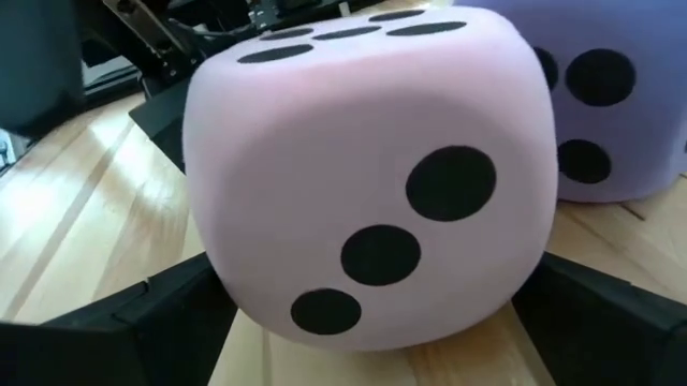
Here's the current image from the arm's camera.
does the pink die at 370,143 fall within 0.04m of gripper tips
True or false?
false
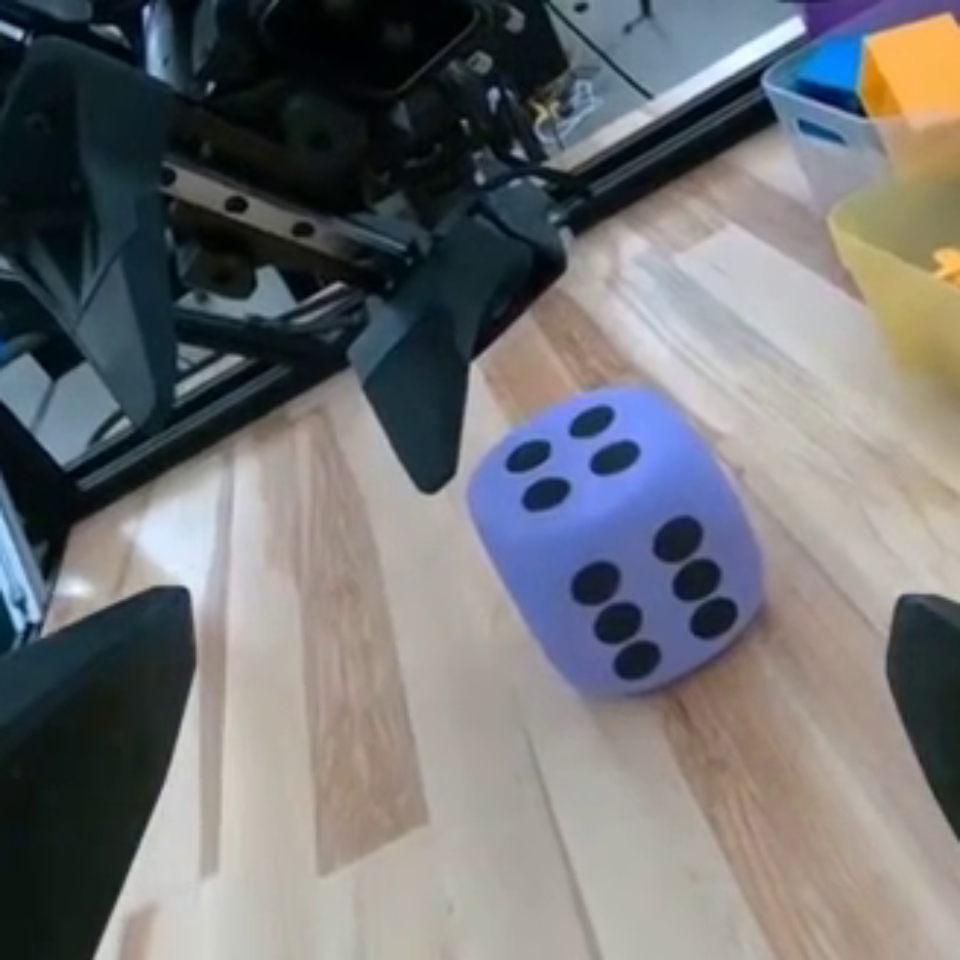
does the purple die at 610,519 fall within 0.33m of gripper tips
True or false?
true
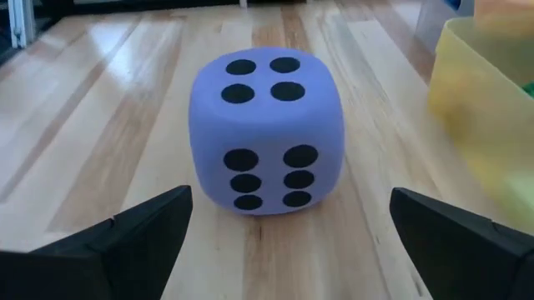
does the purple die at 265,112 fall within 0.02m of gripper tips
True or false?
false
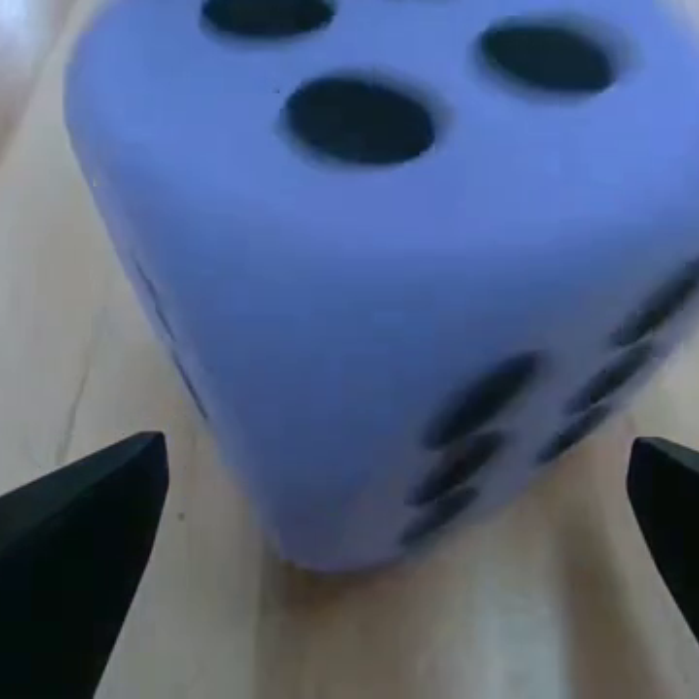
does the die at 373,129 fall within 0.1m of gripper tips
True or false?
true
